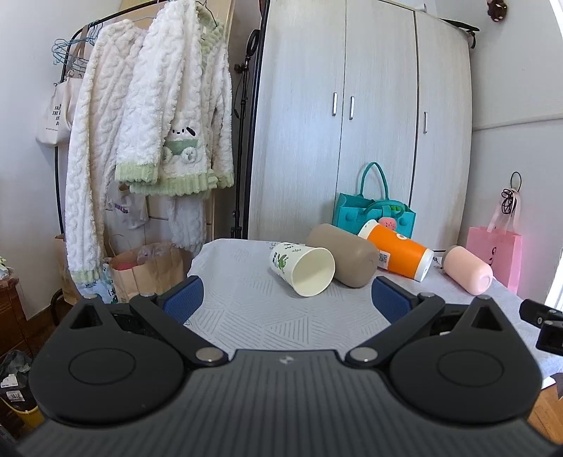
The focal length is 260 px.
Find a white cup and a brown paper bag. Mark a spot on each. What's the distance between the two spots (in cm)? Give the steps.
White cup: at (308, 269), depth ≈ 34.1 cm
Brown paper bag: at (161, 273), depth ≈ 90.5 cm
Difference in the image plane ≈ 52.2 cm
Depth difference = 90.5 − 34.1 = 56.4 cm
Straight-line distance = √(difference in the image plane² + depth difference²) = √(52.2² + 56.4²) = 76.8 cm
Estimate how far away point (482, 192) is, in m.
0.957
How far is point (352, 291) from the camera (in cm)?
35.8
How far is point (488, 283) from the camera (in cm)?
33.1
